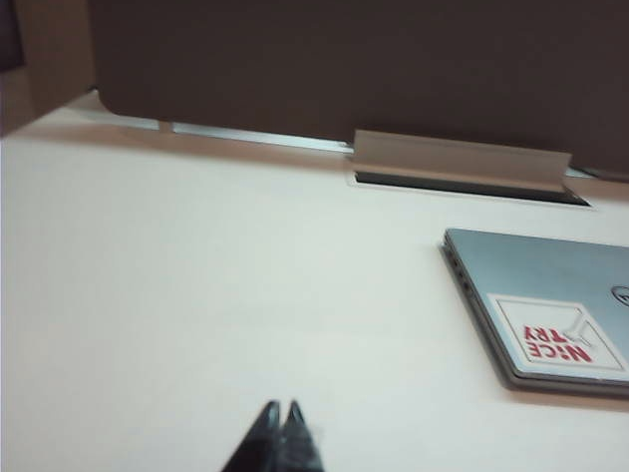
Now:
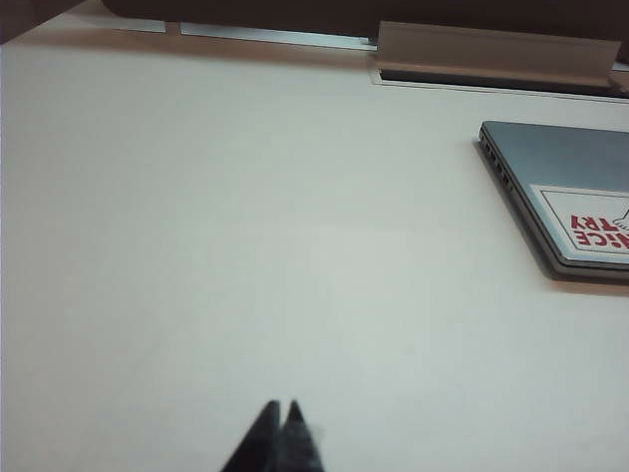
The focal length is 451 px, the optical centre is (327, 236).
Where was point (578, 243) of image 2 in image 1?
[530, 355]
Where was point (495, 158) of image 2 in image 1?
[457, 264]
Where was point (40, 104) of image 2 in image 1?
[34, 200]
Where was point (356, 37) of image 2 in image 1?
[335, 141]
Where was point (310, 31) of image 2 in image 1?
[293, 134]
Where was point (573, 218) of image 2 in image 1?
[526, 329]
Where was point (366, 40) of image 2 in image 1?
[344, 143]
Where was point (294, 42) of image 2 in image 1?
[278, 143]
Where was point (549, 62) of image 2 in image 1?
[508, 169]
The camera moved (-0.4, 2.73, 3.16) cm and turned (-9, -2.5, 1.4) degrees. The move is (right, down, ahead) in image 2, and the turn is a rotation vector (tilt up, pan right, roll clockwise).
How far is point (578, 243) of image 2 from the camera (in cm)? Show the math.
Match in image 1: (530, 355)
Lens distortion: small
Without the rotation = (530, 355) rotated by (9, 2.5, -1.4) degrees = (550, 278)
Parallax in y = 278 - 243 = 35 px
Pixels from centre = 278 - 236 = 42 px
Depth = (focal length * move down - pixels from centre * move ahead) / parallax = (451 * 2.73 - 42 * 3.16) / 35 = (1231.23 - 132.72) / 35 = 1098.51 / 35 = 31.4 cm
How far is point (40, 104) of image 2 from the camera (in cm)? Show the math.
Match in image 1: (34, 200)
Lens distortion: small
Without the rotation = (34, 200) rotated by (9, 2.5, -1.4) degrees = (53, 136)
Parallax in y = 136 - 104 = 32 px
Pixels from centre = 136 - 236 = -100 px
Depth = (focal length * move down - pixels from centre * move ahead) / parallax = (451 * 2.73 - (-100) * 3.16) / 32 = (1231.23 - (-316)) / 32 = 1547.23 / 32 = 48.4 cm
